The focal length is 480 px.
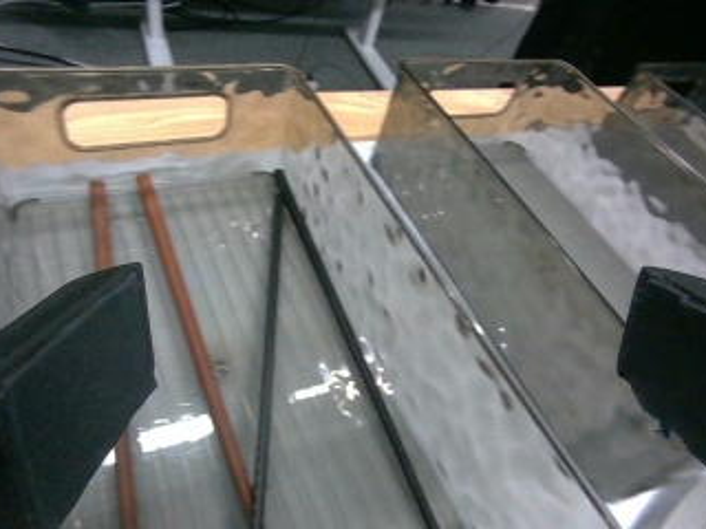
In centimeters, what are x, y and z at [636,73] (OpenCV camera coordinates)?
(23.7, -16.0, 40.5)

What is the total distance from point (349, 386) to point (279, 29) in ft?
5.968

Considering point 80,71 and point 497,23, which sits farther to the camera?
point 497,23

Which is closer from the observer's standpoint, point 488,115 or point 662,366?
point 662,366

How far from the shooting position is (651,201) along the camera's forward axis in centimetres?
32.8

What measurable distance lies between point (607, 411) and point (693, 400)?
159 mm

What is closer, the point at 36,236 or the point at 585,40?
the point at 36,236

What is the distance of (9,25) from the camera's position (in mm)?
1399

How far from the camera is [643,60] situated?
125.2cm

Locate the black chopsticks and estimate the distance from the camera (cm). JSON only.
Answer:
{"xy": [340, 322], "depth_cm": 24.9}

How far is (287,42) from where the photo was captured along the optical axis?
172.1 centimetres

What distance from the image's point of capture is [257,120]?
0.277 m

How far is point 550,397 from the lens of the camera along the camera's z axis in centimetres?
24.0

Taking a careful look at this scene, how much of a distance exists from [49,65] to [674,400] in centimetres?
166.3

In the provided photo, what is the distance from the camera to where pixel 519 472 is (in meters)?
0.171

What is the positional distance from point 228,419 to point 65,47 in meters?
1.615

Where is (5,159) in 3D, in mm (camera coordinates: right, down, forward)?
(-170, -51, 227)

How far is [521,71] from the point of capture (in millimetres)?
351
